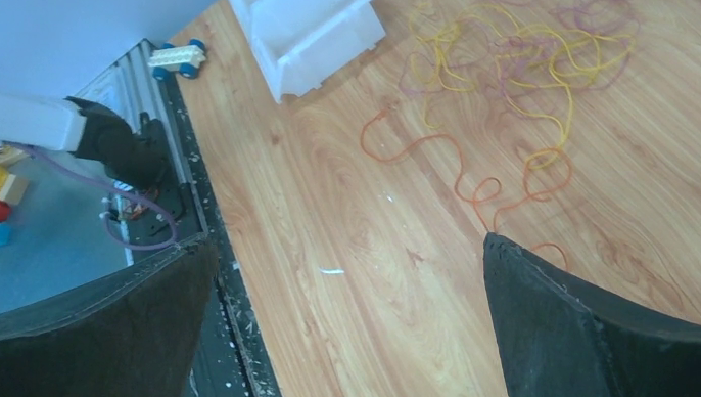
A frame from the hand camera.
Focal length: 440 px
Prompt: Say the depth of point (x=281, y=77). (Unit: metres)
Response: 0.559 m.

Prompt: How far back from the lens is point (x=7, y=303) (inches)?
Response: 28.9 in.

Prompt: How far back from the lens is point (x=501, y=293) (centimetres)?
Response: 12.6 cm.

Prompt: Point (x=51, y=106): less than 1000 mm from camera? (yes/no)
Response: Yes.

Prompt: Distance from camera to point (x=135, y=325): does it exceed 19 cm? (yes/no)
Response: No.

